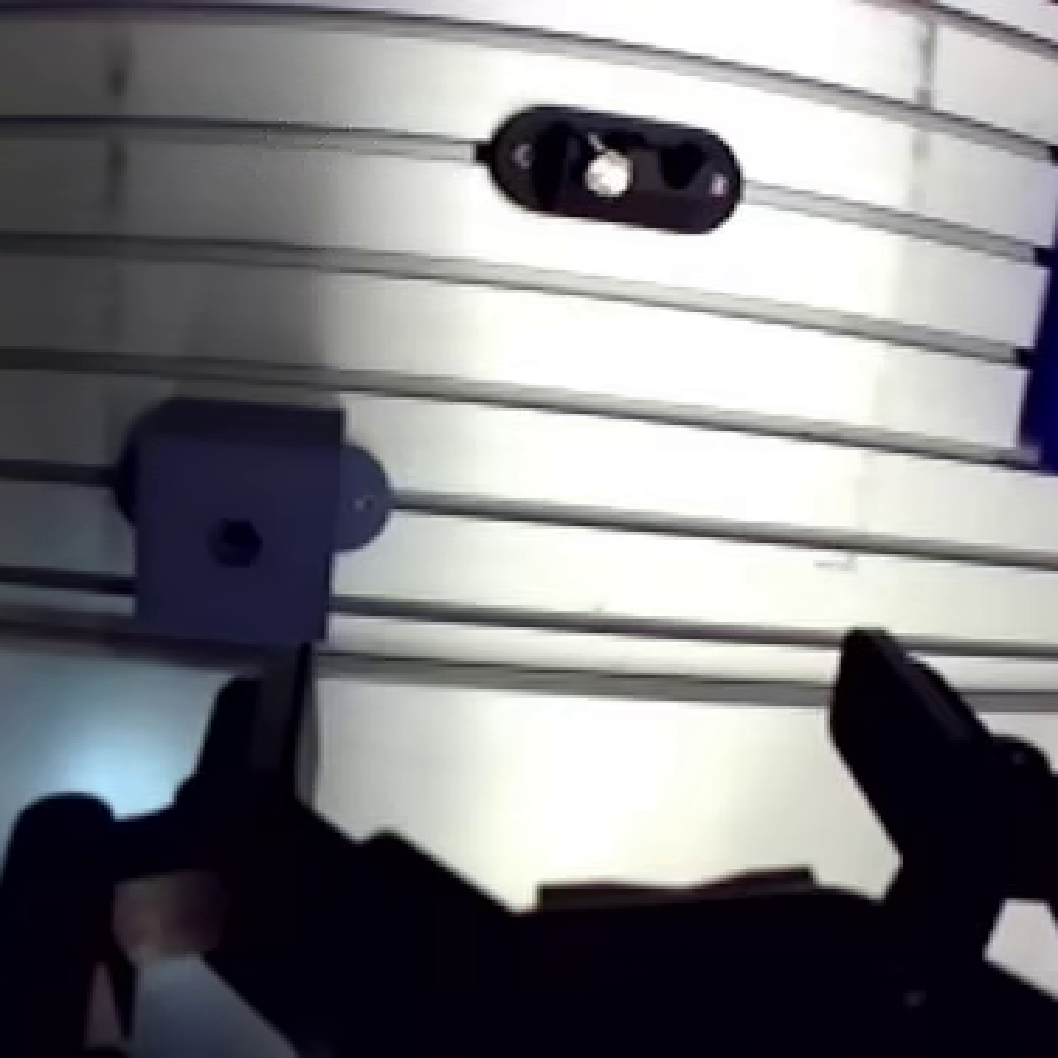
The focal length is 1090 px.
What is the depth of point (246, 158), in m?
0.42
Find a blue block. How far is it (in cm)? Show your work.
Location: (237, 460)
Edge pixels: (138, 518), (334, 528)
Apparent size = sqrt((334 - 138)^2 + (528 - 518)^2) = 196 px
Real size ≈ 7.3 cm
Depth = focal length * real size / apparent size = 1090 * 7.3 / 196 = 40.6 cm
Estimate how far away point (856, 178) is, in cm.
42.0
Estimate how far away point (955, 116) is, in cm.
41.4
